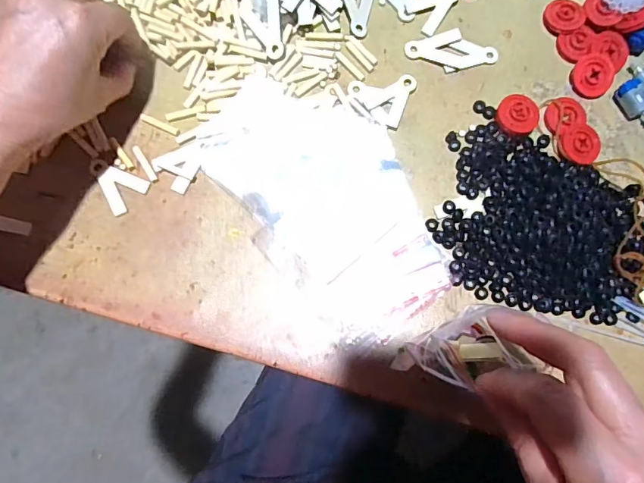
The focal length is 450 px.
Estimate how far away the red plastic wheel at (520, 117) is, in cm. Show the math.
Endpoints: (495, 114), (539, 114)
Real size ≈ 3.4 cm
Size in the image = 539 - 495 = 44 px
Depth = focal length × real size / size in the image = 450 × 3.4 / 44 = 34.8 cm
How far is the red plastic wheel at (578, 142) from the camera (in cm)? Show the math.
Endpoints: (556, 144), (601, 144)
Real size ≈ 3.5 cm
Size in the image = 601 - 556 = 45 px
Depth = focal length × real size / size in the image = 450 × 3.5 / 45 = 35.0 cm
